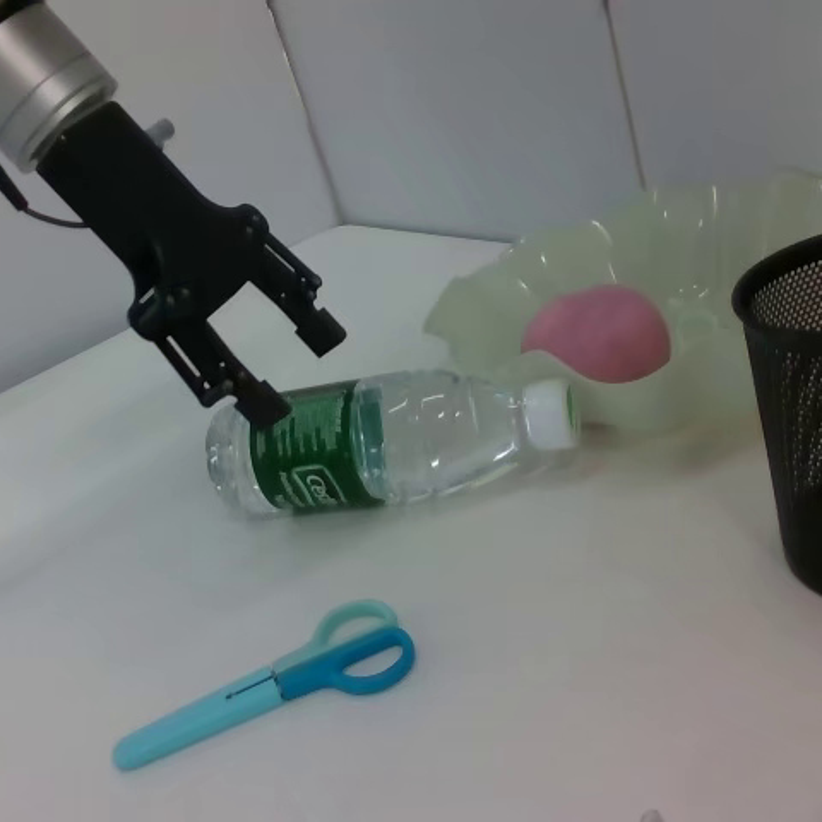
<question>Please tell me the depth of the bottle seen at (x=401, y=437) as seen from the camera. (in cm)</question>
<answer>46.9 cm</answer>
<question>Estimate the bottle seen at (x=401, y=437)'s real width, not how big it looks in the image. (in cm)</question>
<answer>6.0 cm</answer>
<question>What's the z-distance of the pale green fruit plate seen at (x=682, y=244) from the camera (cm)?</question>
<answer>58.2 cm</answer>
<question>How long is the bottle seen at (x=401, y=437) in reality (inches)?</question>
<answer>7.0 in</answer>
